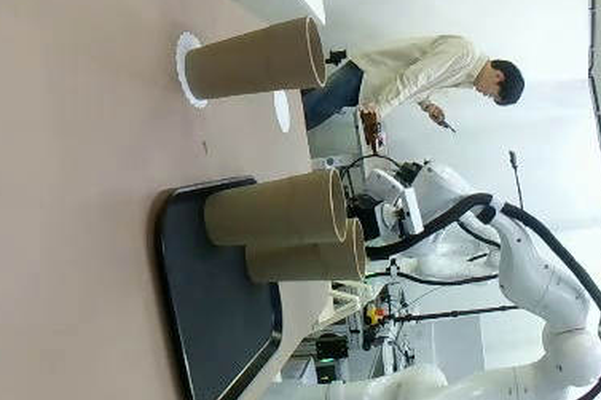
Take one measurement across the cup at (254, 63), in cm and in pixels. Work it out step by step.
Actual span ≈ 7.0 cm
Edge pixels: (251, 32), (257, 91)
Apparent span = sqrt((257 - 251)^2 + (91 - 32)^2) = 59 px
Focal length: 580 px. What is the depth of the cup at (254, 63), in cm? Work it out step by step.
Distance = focal length * actual span / apparent span = 580 * 7.0 / 59 = 68.8 cm
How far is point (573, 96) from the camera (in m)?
3.187
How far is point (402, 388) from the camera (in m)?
1.120
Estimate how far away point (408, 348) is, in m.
2.862
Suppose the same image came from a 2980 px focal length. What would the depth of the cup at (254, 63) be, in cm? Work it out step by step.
Distance = focal length * actual span / apparent span = 2980 * 7.0 / 59 = 353.6 cm
